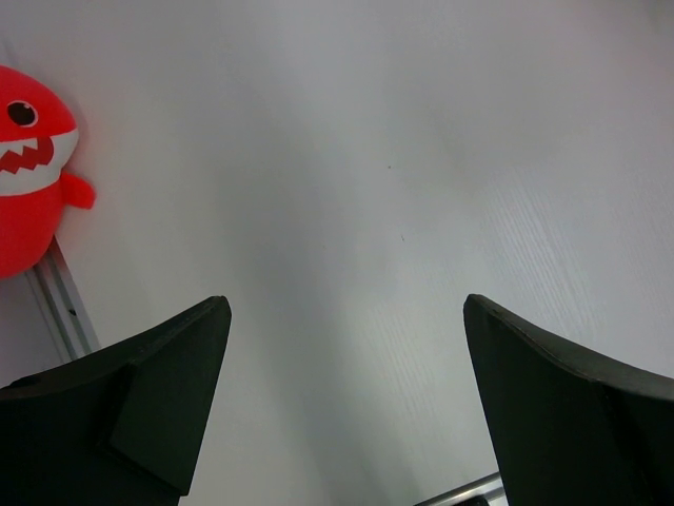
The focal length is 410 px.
Prompt: What is the forward (approach-axis) distance from the jaw tips to the shelved red shark?
Response: 24.9 cm

Prompt: In this wrist-cam shot, is the shelved red shark on the left or the right side of the fingers?
Response: Left

